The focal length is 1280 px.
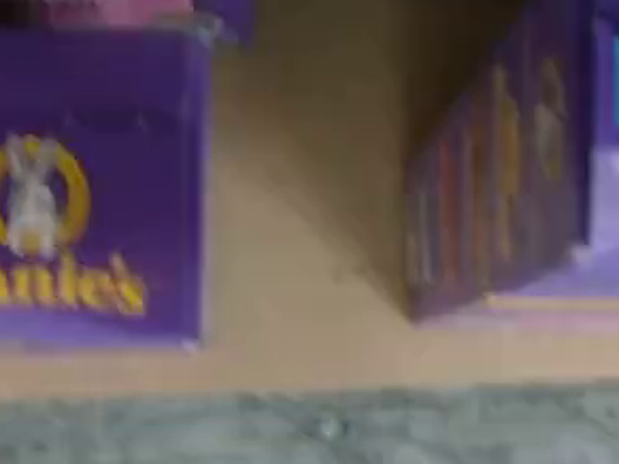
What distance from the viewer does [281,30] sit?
38.7 centimetres

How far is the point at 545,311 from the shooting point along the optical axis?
0.296m

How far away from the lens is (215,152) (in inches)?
15.04

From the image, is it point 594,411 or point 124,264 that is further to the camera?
point 594,411

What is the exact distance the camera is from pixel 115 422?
0.441m

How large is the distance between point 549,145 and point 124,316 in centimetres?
7.3

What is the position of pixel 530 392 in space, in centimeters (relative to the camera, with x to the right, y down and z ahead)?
(7.7, 5.6, 44.9)

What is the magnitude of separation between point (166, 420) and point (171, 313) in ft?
0.899

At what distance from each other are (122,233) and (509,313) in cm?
14.6

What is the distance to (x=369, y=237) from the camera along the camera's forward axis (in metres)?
0.381

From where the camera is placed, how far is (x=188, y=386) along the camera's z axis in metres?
0.377

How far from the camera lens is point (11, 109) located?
0.578 feet

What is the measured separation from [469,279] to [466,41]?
0.132m

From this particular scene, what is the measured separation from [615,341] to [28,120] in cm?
24.6

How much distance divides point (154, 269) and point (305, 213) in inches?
8.15

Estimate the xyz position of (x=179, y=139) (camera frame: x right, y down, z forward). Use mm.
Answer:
(-18, -13, 178)

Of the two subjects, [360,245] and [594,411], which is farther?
[594,411]

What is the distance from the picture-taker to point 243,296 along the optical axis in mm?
378

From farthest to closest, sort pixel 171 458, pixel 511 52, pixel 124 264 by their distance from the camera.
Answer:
pixel 171 458 → pixel 511 52 → pixel 124 264

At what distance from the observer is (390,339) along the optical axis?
37.9 centimetres

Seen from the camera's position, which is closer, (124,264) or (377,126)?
(124,264)

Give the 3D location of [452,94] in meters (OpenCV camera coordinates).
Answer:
(0.042, -0.040, 0.387)

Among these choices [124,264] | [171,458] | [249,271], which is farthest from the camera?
[171,458]
